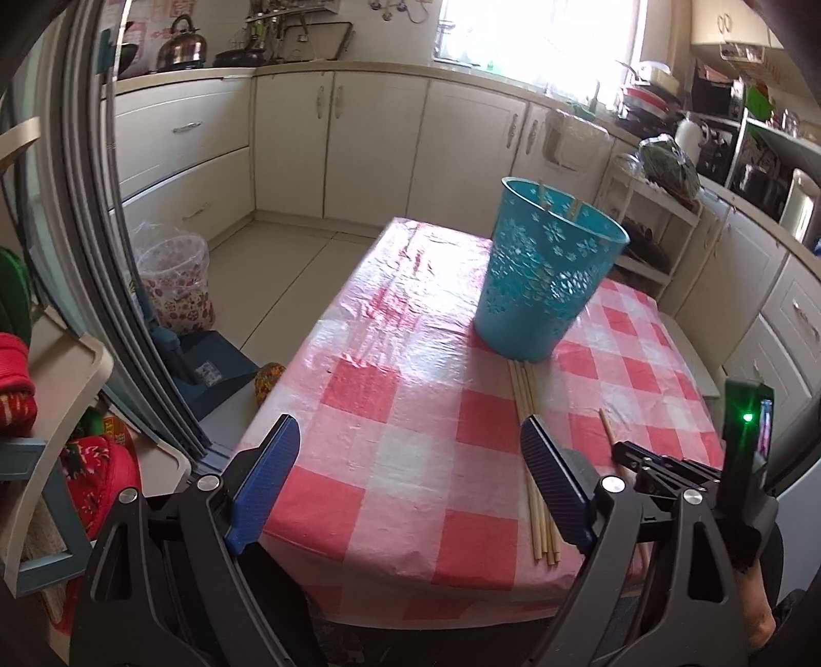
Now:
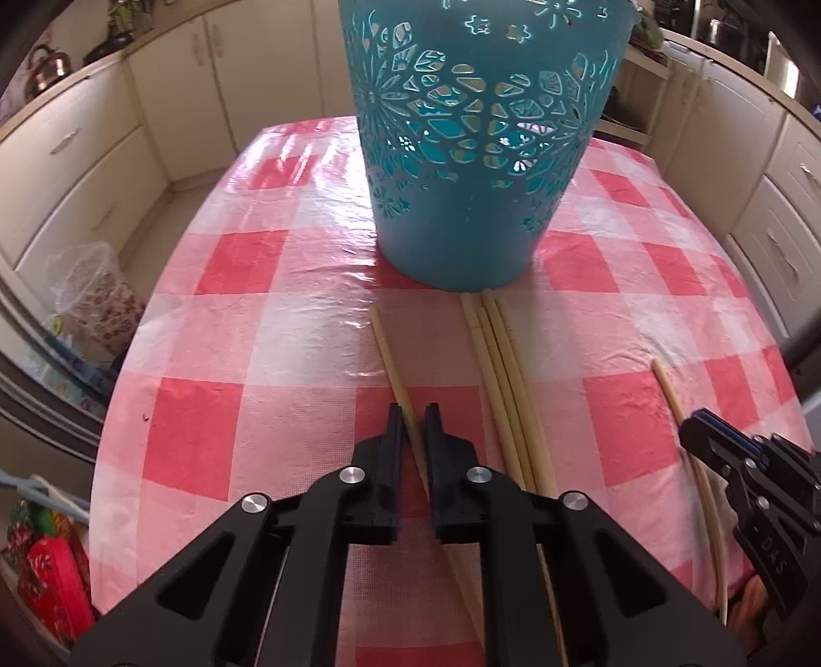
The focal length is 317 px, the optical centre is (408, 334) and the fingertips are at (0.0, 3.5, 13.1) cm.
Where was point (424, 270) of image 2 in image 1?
[498, 344]
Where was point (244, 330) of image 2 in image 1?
[400, 346]
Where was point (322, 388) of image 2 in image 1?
[445, 384]
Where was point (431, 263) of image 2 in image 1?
[503, 341]
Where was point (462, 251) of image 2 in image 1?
[521, 338]
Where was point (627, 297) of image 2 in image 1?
[602, 383]
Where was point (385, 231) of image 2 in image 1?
[483, 319]
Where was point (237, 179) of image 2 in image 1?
[384, 253]
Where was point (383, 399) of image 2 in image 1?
[474, 396]
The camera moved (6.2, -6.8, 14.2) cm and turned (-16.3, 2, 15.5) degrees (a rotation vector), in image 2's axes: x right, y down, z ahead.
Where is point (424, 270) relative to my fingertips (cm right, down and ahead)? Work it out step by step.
In image 1: (498, 344)
Lens distortion: too large to triangulate
Depth by eye ≈ 16.4 cm
Right of the camera = (x - centre x) * depth / focal length = (424 - 408) * 16.4 / 317 = 0.8 cm
Down from the camera = (y - centre y) * depth / focal length = (270 - 334) * 16.4 / 317 = -3.3 cm
Offset = (right, down, depth) - fingertips = (0.8, -3.3, 16.4) - (0.0, 3.5, 13.1) = (0.8, -6.8, 3.3) cm
Would the fingertips close on that exact spot? no
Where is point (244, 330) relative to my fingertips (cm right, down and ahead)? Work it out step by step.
In image 1: (400, 346)
Lens distortion: too large to triangulate
Depth by eye ≈ 15.4 cm
Right of the camera ≈ -8.8 cm
Down from the camera ≈ -0.2 cm
Offset = (right, down, depth) - fingertips = (-8.8, -0.2, 15.4) - (0.0, 3.5, 13.1) = (-8.8, -3.7, 2.3) cm
Would the fingertips close on that exact spot? no
